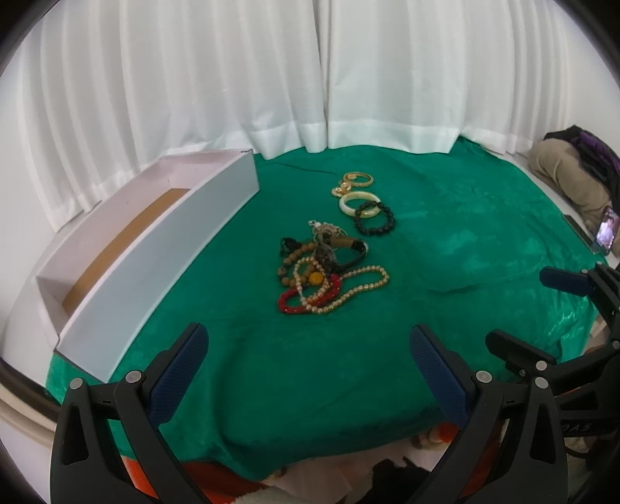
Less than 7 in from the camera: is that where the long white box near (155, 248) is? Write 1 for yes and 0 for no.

0

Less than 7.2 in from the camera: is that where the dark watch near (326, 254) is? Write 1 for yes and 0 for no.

0

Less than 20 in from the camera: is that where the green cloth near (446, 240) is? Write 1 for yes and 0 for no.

1

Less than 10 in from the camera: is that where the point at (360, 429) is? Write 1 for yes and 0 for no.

1

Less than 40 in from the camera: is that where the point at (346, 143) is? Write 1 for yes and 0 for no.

1

